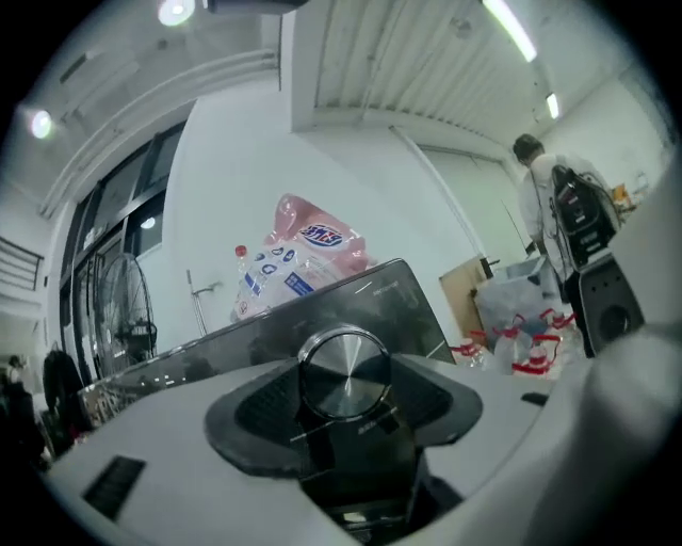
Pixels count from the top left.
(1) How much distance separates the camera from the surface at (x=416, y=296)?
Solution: Approx. 14.2 centimeters.
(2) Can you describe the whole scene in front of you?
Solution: I see a white-walled room through a fisheye view, with a round metallic knob and a dark glossy panel close to the camera and a pink and white plastic bag behind them. On the right, someone with a black pack on their back stands near clear containers with red tops and handles. On the left there is a large standing fan by dark-framed glass.
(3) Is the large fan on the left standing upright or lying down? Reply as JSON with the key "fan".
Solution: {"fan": "upright"}
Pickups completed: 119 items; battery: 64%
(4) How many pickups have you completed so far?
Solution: 119 items
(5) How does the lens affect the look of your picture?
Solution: It is a fisheye view, with curved lines and dark corners.
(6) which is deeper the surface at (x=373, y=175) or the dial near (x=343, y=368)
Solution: The surface at (x=373, y=175).
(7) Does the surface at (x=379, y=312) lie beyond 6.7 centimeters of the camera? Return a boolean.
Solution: True
